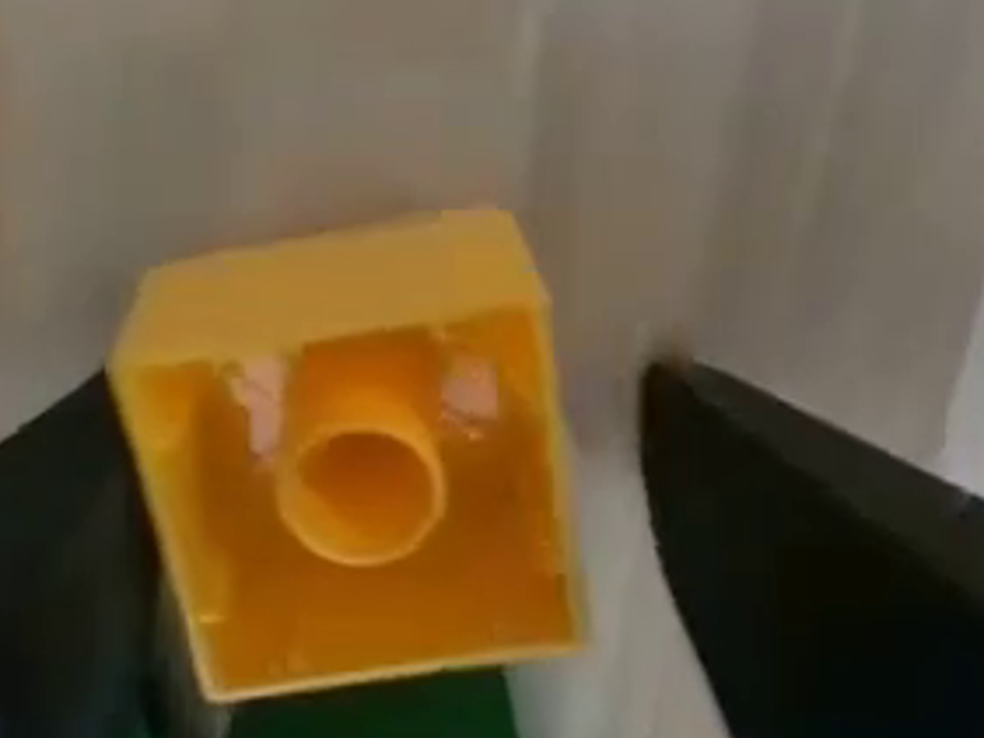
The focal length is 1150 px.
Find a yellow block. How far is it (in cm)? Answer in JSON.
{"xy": [334, 362], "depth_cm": 8.1}
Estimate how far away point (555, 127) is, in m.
0.096
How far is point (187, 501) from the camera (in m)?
0.081
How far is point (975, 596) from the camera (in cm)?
6.2
